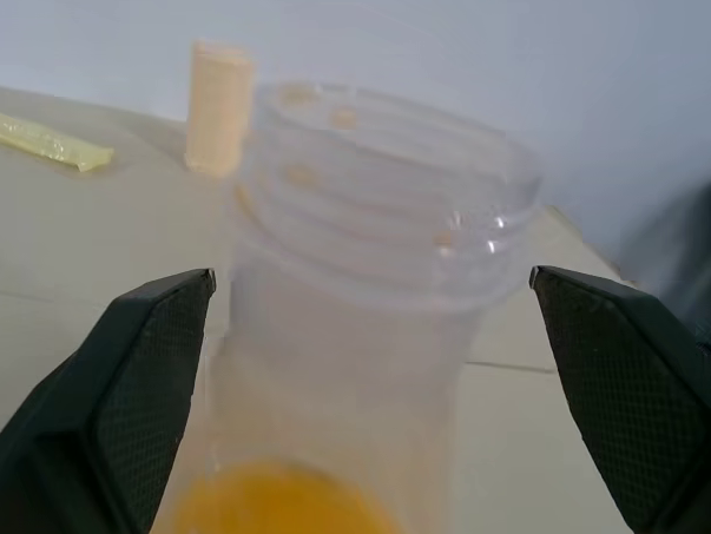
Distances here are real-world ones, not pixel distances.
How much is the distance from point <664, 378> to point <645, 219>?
approximately 37.8 inches
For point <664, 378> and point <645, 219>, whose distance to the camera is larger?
point <645, 219>
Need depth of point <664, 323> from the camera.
approximately 2.8 inches
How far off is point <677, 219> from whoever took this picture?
approximately 34.7 inches
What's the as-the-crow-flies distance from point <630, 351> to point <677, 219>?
approximately 39.2 inches
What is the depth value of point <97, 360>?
approximately 2.4 inches
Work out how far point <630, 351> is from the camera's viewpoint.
approximately 2.7 inches
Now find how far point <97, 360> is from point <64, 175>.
approximately 16.9 inches
